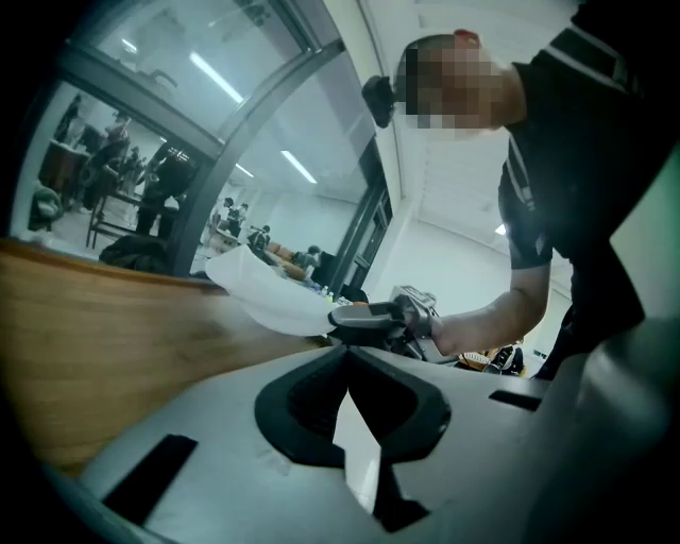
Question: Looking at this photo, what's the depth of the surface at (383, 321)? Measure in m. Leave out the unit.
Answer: 0.20

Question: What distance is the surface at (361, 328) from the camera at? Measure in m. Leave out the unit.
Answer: 0.20

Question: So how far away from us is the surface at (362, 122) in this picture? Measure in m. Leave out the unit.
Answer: 1.10

